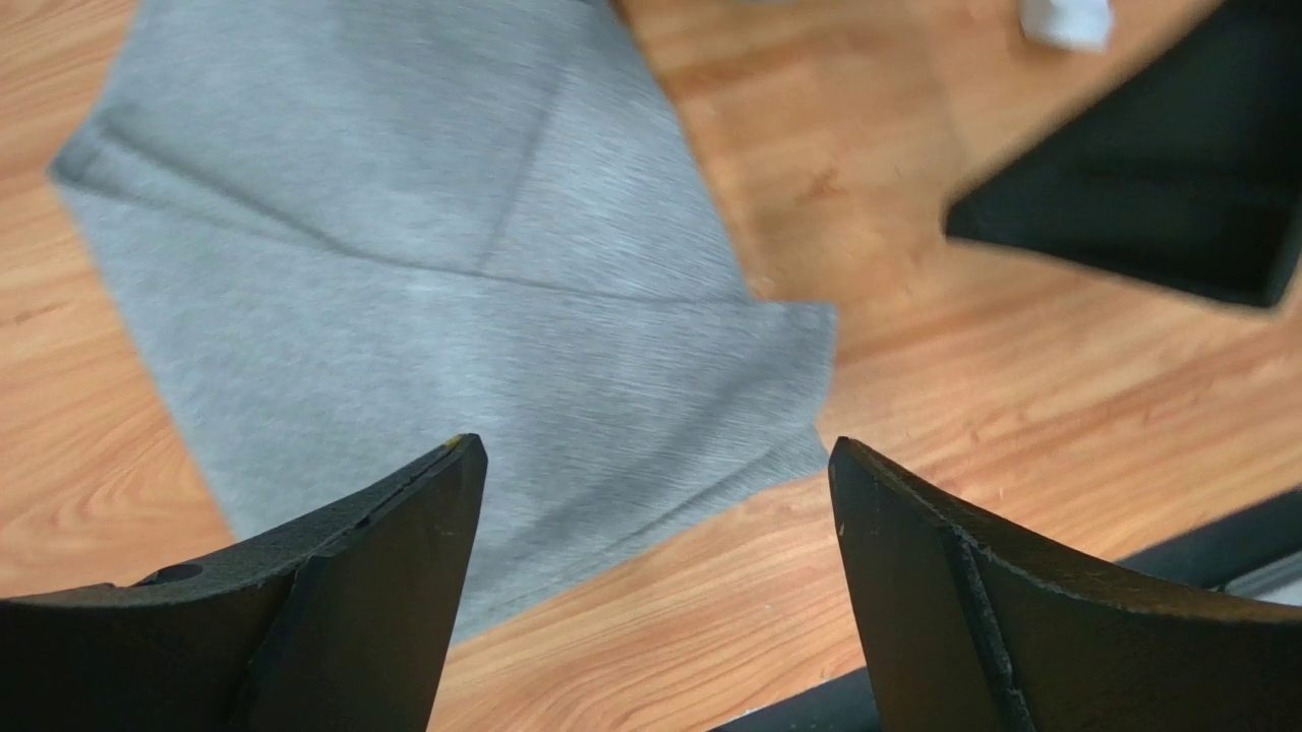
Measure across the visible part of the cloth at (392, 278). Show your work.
Real size: about 24.0 cm
Endpoints: (159, 393), (681, 137)
Size in the image = sqrt((681 - 159)^2 + (393 - 137)^2) = 581 px
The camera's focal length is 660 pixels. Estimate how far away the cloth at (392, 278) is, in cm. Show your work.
Distance = focal length * real size / size in the image = 660 * 24.0 / 581 = 27.3 cm
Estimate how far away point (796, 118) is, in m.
0.299
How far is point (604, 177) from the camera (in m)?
0.287
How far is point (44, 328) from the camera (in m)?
0.262
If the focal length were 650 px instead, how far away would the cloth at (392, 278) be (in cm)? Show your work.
Distance = focal length * real size / size in the image = 650 * 24.0 / 581 = 26.9 cm
